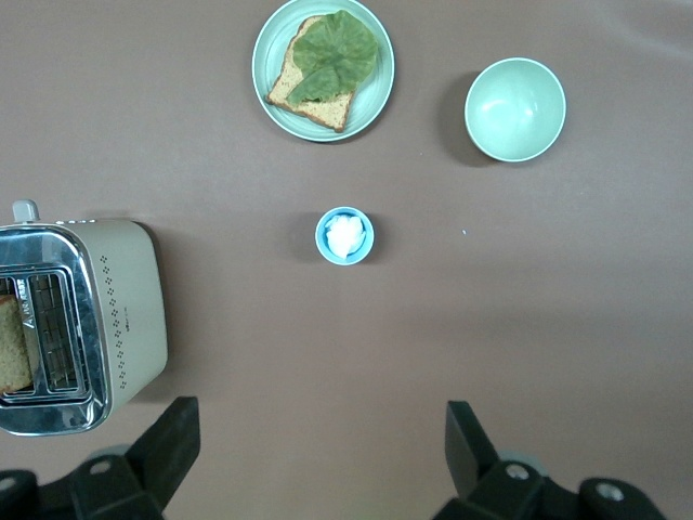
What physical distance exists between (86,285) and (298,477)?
17.72 inches

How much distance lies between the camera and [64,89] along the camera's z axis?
0.61m

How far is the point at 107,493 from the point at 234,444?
65.8cm

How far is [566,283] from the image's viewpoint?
644 millimetres

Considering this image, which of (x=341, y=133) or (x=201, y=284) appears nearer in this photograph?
(x=341, y=133)

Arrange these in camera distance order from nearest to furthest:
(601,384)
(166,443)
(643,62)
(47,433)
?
(166,443), (47,433), (643,62), (601,384)

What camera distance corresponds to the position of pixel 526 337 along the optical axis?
656mm

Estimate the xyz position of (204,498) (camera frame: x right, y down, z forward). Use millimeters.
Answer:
(-246, 395, 701)

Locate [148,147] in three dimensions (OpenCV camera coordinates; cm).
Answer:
(-30.1, -17.5, 62.5)

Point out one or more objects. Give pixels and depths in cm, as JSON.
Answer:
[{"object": "toaster", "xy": [125, 315], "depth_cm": 53.5}, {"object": "plate", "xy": [373, 98], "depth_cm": 60.4}, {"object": "pale green bowl", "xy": [517, 109], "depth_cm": 60.0}]

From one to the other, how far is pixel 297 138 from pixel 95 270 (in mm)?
322

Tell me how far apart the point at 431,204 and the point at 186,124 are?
1.258 feet

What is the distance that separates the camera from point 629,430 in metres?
0.67

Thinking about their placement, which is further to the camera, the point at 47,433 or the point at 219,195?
the point at 219,195

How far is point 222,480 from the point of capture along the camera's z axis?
696 mm

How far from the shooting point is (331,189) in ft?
2.07

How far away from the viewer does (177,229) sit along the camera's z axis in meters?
0.64

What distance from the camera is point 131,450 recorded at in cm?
11.7
